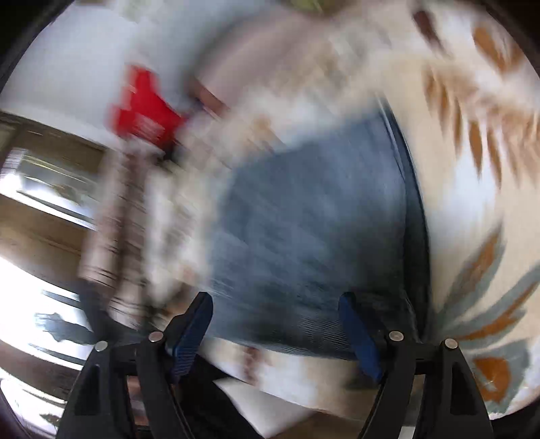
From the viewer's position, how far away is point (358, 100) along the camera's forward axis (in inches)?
7.11

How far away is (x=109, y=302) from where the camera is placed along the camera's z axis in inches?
19.30

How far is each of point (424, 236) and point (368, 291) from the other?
0.05 meters

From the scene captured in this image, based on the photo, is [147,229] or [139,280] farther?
[147,229]

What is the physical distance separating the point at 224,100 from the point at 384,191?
0.68 m

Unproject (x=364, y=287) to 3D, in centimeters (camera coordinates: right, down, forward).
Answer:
(5.6, 3.1, 11.7)

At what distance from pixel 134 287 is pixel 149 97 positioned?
0.70 m

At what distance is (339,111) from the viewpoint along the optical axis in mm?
198

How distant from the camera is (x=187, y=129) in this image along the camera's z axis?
71.7cm

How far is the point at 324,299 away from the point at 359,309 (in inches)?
1.97

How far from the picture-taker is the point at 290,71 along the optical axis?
1.151ft

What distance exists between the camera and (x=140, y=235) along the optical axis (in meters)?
0.61

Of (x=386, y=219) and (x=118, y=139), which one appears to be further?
(x=118, y=139)

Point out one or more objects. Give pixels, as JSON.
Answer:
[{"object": "jeans", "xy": [313, 216]}]

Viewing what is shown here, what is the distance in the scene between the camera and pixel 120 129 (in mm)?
561

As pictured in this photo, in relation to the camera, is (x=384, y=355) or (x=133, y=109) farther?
(x=133, y=109)

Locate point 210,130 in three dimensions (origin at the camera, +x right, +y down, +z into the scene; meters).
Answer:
(-0.223, -0.380, 0.639)

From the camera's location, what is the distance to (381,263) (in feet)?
0.38
